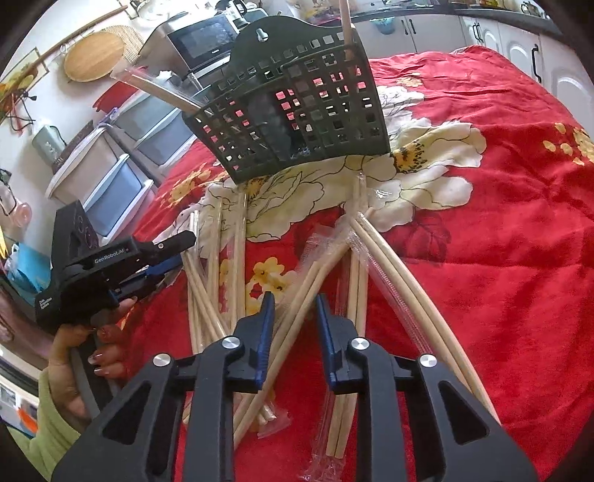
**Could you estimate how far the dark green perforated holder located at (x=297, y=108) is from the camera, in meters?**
Approximately 0.164 m.

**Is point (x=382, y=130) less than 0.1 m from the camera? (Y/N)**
N.

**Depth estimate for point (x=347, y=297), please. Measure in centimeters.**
Approximately 12.4 cm.

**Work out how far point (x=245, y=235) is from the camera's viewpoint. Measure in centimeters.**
Approximately 19.3 cm.

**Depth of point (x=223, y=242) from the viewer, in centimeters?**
Approximately 20.5 cm.

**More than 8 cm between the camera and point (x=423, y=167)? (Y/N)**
Y.

